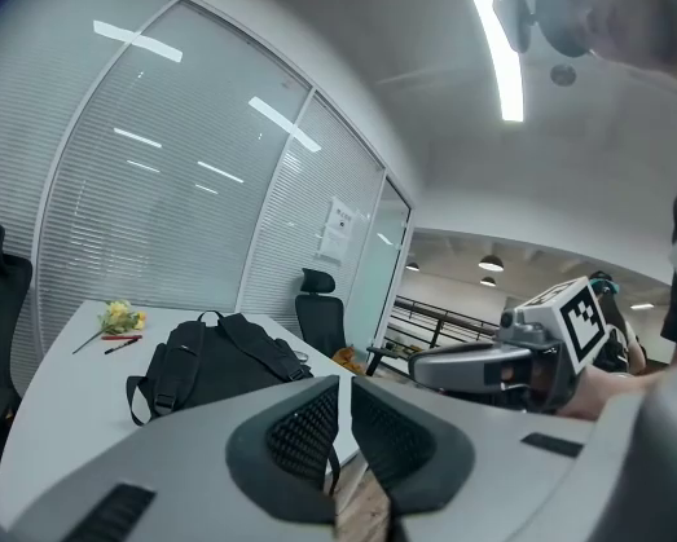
> Estimate, in the real 3D scene, the distance from the point at (351, 186) to the point at (439, 145). In m, please.
about 2.24 metres
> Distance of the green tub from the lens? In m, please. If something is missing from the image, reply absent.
absent
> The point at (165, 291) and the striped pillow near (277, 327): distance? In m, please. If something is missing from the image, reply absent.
absent
> The point at (405, 245) is less than 1.9 metres from camera, true?
no
> Estimate depth: the black backpack. In m, please. If something is missing from the image, reply absent.
about 0.35 metres
